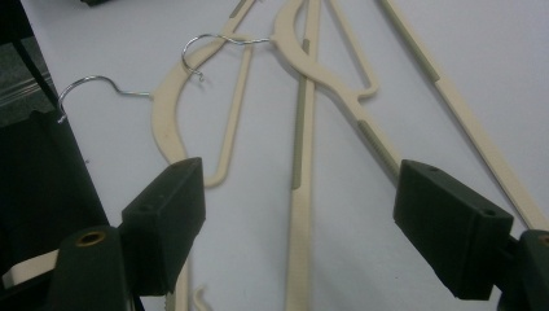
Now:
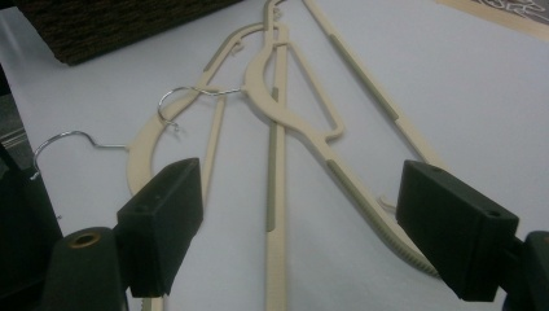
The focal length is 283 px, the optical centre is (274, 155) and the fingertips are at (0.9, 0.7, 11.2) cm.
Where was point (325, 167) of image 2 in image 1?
[356, 127]
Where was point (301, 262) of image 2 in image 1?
[325, 222]
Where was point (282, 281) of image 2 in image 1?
[307, 239]
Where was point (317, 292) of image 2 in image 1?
[341, 251]
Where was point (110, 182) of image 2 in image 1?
[135, 130]
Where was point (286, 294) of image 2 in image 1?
[310, 251]
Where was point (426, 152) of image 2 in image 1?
[467, 119]
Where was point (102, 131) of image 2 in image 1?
[126, 77]
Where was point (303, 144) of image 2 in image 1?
[333, 102]
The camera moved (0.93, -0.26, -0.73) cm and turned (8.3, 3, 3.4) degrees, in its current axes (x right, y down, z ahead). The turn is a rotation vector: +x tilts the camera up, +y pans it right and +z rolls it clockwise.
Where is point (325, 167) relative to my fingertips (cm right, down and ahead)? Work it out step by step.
Same point in image 1: (356, 127)
Lens distortion: small
With the camera's turn undone = (356, 127) rotated by (-8.3, -3, -3.4) degrees = (339, 164)
Disparity in x = 339 - 325 = 14 px
Pixels from centre = 339 - 274 = 65 px
Depth = (focal length · move right - pixels from centre · move ahead) / disparity = (283 · 0.93 - 65 · (-0.73)) / 14 = (263.19 - (-47.45)) / 14 = 310.64 / 14 = 22.2 cm
Right of the camera = (x - centre x) · depth / focal length = (325 - 274) · 22.2 / 283 = 4.0 cm
Down from the camera = (y - centre y) · depth / focal length = (167 - 155) · 22.2 / 283 = 0.9 cm
Offset = (right, down, depth) - fingertips = (4.0, 0.9, 22.2) - (0.9, 0.7, 11.2) = (3.1, 0.2, 11.0) cm
Is that point where the fingertips would close? no
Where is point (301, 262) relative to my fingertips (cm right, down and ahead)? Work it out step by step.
Same point in image 1: (325, 222)
Lens distortion: small
With the camera's turn undone = (325, 222) rotated by (-8.3, -3, -3.4) degrees = (317, 263)
Disparity in x = 317 - 301 = 16 px
Pixels from centre = 317 - 274 = 43 px
Depth = (focal length · move right - pixels from centre · move ahead) / disparity = (283 · 0.93 - 43 · (-0.73)) / 16 = (263.19 - (-31.39)) / 16 = 294.58 / 16 = 18.4 cm
Right of the camera = (x - centre x) · depth / focal length = (301 - 274) · 18.4 / 283 = 1.8 cm
Down from the camera = (y - centre y) · depth / focal length = (262 - 155) · 18.4 / 283 = 7.0 cm
Offset = (right, down, depth) - fingertips = (1.8, 7.0, 18.4) - (0.9, 0.7, 11.2) = (0.9, 6.3, 7.2) cm
Is that point where the fingertips would close? no
